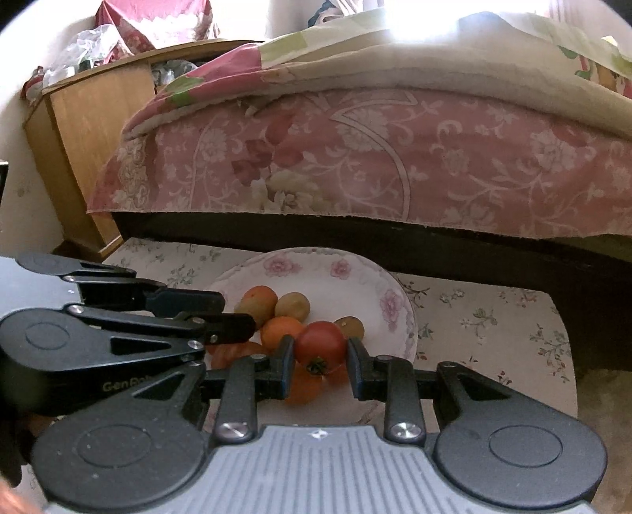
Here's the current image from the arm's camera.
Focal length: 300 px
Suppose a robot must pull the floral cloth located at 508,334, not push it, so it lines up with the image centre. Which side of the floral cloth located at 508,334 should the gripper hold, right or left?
Left.
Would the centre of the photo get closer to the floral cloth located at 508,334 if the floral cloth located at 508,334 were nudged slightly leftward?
Yes.
